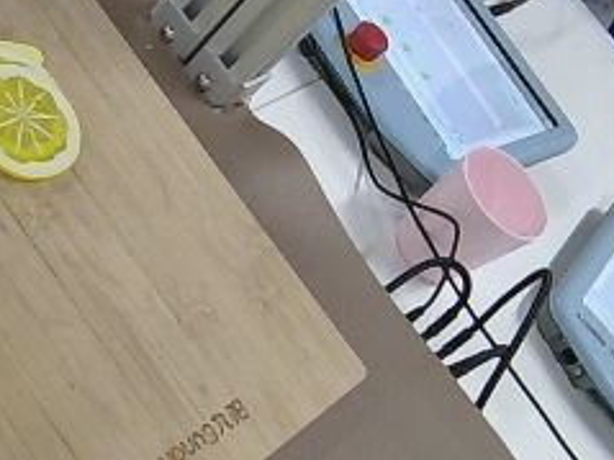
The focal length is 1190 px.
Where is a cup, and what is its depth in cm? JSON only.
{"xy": [497, 204], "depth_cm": 79.2}
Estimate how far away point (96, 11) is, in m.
0.61
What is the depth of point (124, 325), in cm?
51.5
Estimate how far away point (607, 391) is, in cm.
84.5
